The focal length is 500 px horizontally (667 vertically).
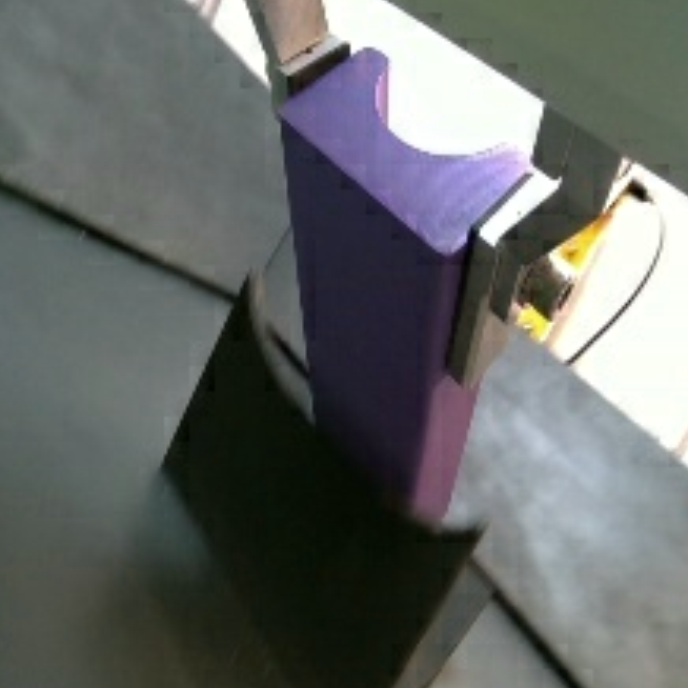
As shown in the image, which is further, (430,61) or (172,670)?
(430,61)

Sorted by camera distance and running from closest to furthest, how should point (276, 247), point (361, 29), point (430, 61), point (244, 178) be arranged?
point (244, 178), point (276, 247), point (430, 61), point (361, 29)

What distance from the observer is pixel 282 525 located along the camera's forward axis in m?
0.180

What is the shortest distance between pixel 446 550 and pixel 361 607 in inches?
1.30

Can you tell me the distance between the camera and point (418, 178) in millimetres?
118

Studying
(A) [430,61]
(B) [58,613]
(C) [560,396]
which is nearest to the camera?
(B) [58,613]

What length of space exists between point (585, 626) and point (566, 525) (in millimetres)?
60

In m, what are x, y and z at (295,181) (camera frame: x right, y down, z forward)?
(-0.013, -0.034, 0.138)

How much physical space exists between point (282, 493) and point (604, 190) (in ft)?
0.432

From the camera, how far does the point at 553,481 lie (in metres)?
0.399

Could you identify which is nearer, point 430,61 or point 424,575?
point 424,575

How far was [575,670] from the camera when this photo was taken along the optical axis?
0.318 meters

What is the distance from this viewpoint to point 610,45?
0.061 meters

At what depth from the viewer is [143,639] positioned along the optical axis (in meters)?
0.143

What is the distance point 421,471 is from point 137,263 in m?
0.313

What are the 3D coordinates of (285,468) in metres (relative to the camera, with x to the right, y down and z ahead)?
(-0.022, 0.035, 0.182)

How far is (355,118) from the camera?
0.426ft

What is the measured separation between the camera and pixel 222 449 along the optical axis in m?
0.200

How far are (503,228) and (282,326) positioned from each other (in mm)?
401

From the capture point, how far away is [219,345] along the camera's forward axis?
0.209 meters

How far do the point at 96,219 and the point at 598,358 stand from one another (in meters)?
0.512

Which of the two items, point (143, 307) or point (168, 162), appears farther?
point (168, 162)

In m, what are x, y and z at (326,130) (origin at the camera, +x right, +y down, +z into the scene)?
(-0.004, -0.041, 0.127)
